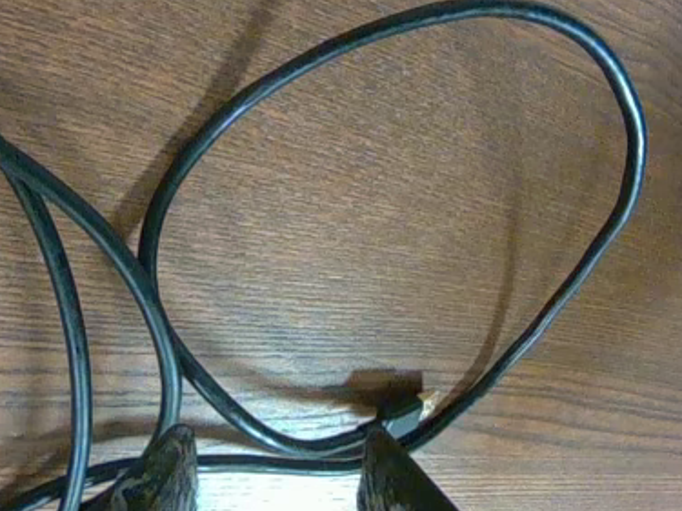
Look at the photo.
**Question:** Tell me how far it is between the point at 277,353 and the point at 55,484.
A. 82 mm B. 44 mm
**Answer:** A

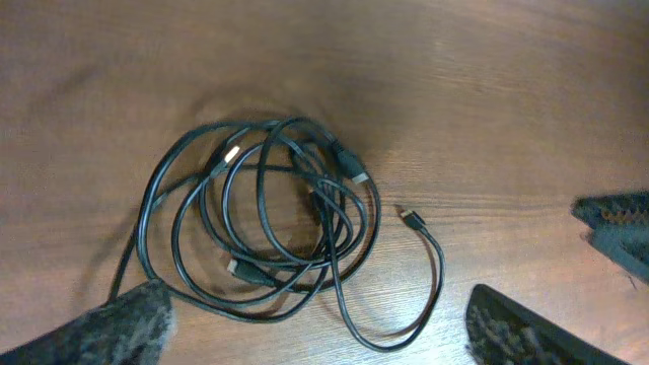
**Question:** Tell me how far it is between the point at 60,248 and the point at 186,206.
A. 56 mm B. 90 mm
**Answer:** B

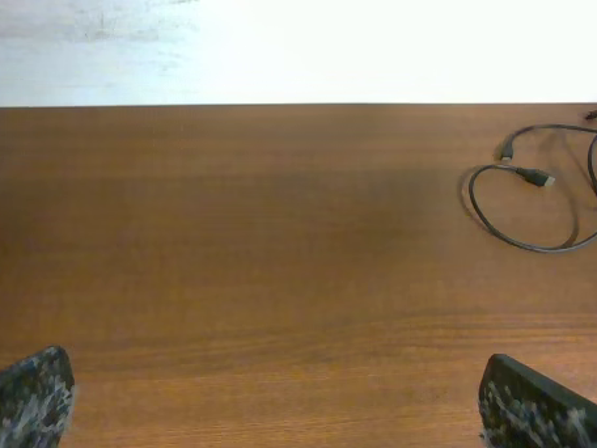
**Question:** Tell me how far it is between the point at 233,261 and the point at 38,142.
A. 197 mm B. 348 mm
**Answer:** B

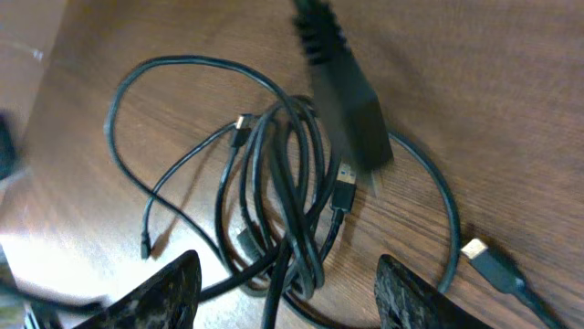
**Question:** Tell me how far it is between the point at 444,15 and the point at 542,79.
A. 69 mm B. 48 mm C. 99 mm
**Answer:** A

